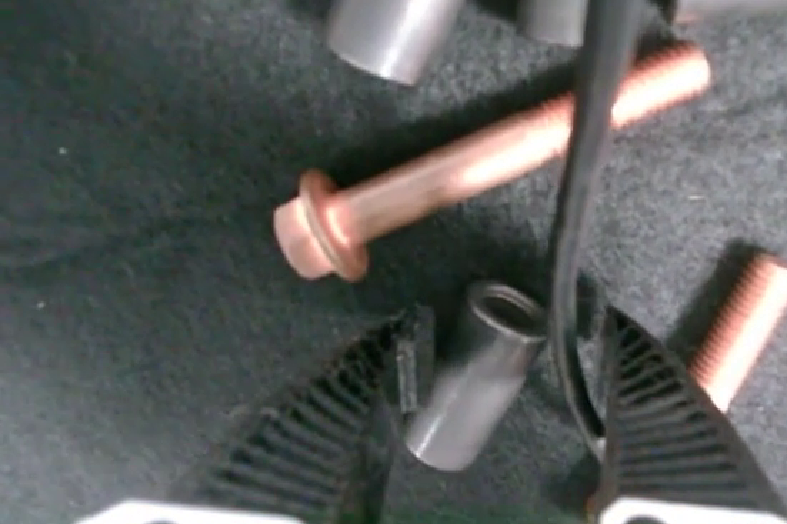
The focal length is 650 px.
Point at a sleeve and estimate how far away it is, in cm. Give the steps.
Location: (473, 393)
Edges: (443, 364), (516, 397)
Apparent size = sqrt((516 - 443)**2 + (397 - 364)**2) = 80 px
Real size ~ 1.6 cm
Depth = focal length * real size / apparent size = 650 * 1.6 / 80 = 13.0 cm
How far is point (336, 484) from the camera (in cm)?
8.6
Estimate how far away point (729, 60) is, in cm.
11.9
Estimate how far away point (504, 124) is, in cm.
12.4
